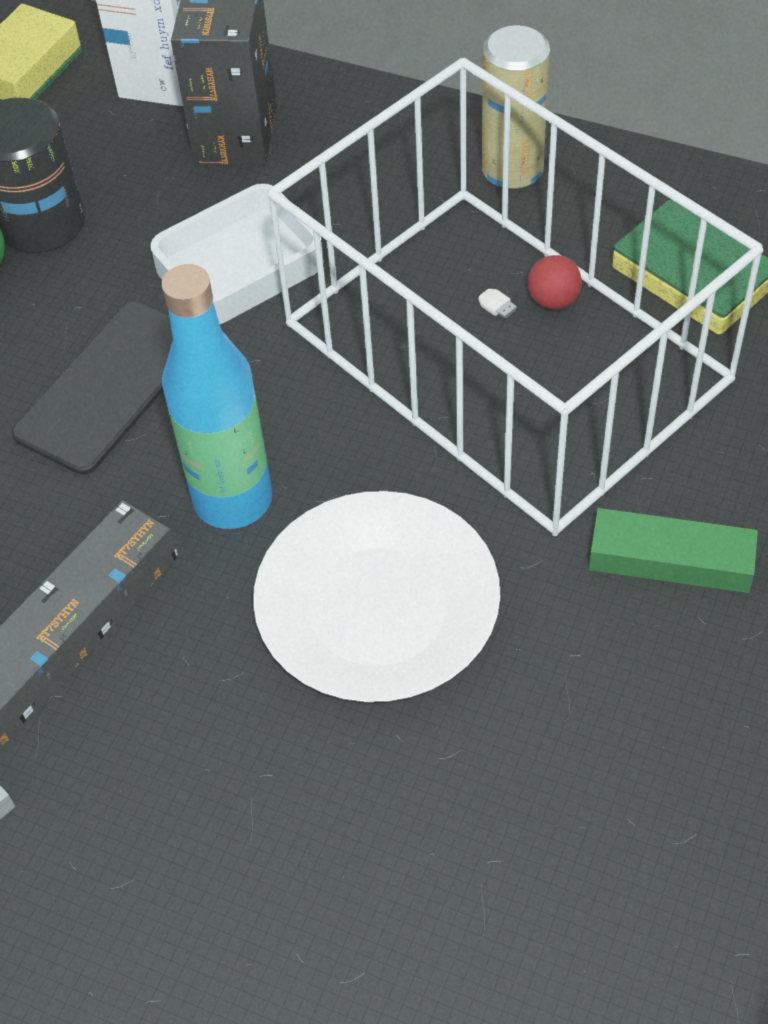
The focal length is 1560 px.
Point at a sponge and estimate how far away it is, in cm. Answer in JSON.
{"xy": [678, 262], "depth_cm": 124.0}
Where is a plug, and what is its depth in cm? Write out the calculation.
Location: (497, 303)
Opposite edges: (483, 294), (511, 313)
Size in pixels = √((511 - 483)² + (313 - 294)²) = 34 px
True size ≈ 2.8 cm
Depth = focal length · true size / size in pixels = 1560 · 2.8 / 34 = 128.5 cm
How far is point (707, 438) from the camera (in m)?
1.172
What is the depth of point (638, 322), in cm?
124.0
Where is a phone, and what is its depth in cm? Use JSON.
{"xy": [100, 391], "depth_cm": 121.4}
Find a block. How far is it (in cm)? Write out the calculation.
Location: (674, 550)
Opposite edges: (593, 538), (754, 561)
Size in pixels = √((754 - 593)² + (561 - 538)²) = 163 px
True size ≈ 11.2 cm
Depth = focal length · true size / size in pixels = 1560 · 11.2 / 163 = 107.2 cm
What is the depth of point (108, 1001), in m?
0.950
